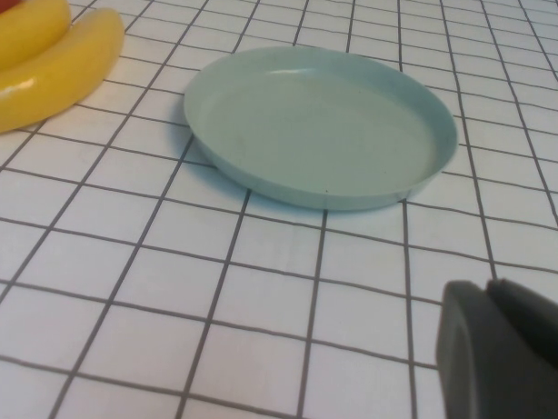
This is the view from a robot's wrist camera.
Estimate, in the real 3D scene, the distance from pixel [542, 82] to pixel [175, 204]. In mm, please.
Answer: Around 365 millimetres, point to point.
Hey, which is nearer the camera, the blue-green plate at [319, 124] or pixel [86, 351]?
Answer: The nearer one is pixel [86, 351].
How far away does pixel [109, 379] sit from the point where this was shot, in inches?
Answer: The depth is 9.5 inches.
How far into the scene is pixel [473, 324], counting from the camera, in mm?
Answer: It's 99 millimetres away.
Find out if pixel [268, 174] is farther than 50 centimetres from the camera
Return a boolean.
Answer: false
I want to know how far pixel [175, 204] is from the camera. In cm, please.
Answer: It's roughly 33.8 centimetres from the lens.
